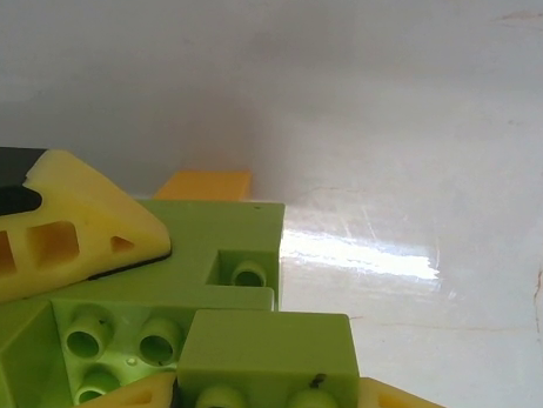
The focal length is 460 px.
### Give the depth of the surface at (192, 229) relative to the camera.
Maybe 0.127 metres.

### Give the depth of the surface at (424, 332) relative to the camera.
Maybe 0.213 metres.

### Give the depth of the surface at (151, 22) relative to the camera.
Maybe 0.178 metres.

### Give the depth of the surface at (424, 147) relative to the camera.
Maybe 0.185 metres.

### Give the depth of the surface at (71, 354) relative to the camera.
Maybe 0.097 metres.

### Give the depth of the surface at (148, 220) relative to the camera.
Maybe 0.112 metres.

